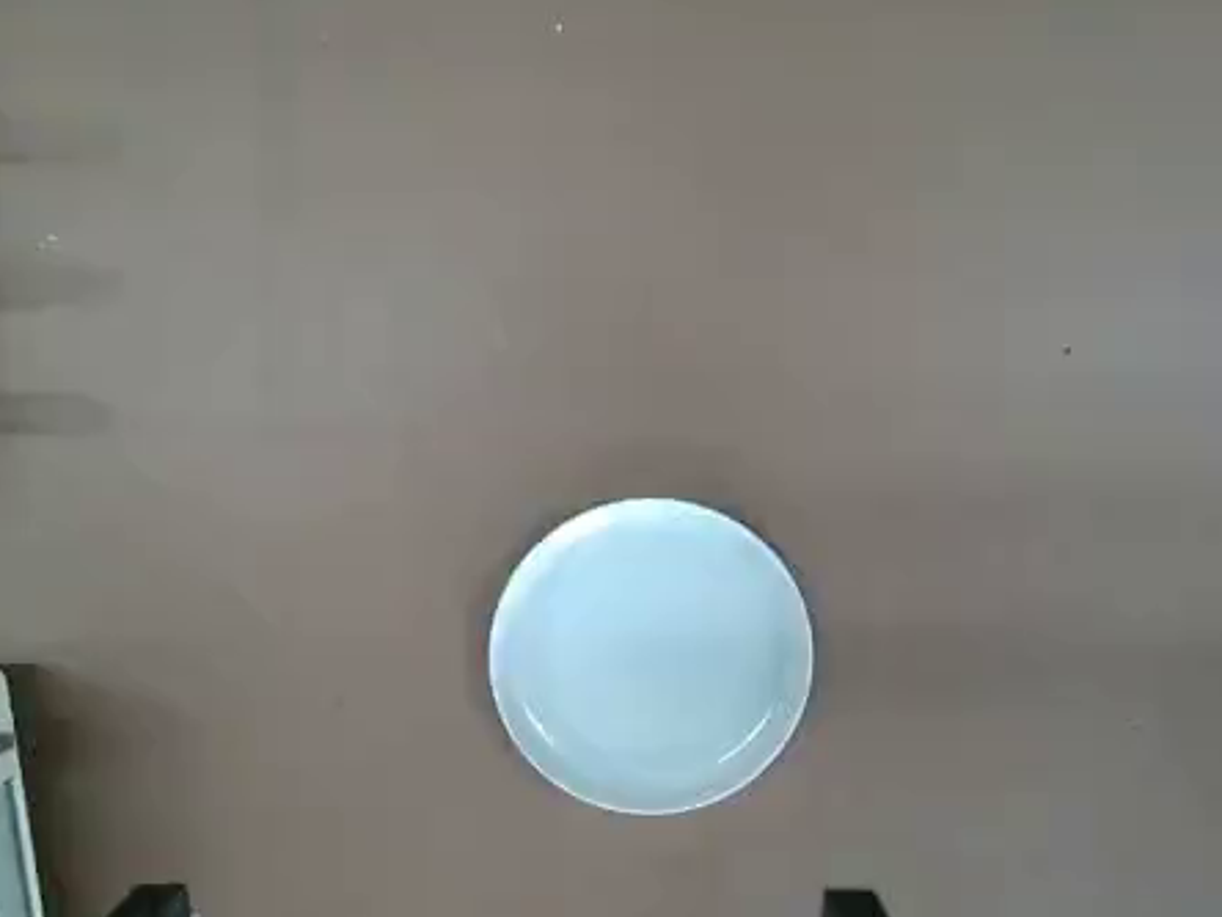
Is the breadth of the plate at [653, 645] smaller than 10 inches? Yes.
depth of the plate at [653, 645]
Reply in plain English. The plate at [653, 645] sits 620 millimetres from the camera.
